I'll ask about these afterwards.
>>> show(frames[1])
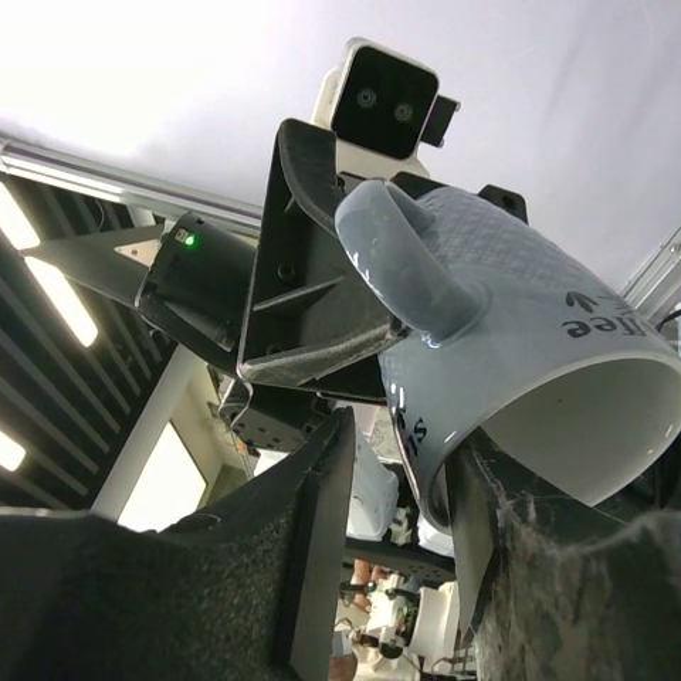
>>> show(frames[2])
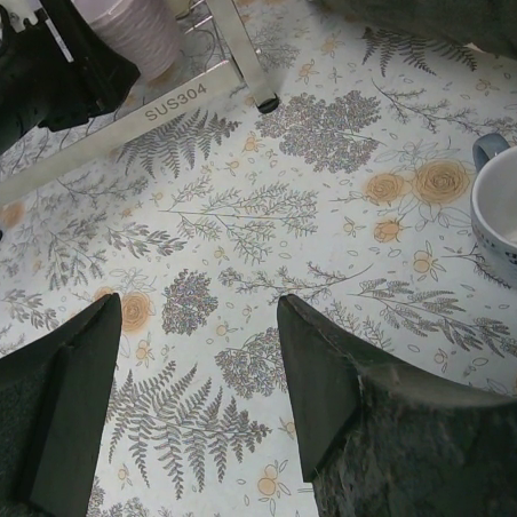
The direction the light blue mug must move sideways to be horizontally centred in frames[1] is left.
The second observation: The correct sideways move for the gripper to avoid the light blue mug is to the left.
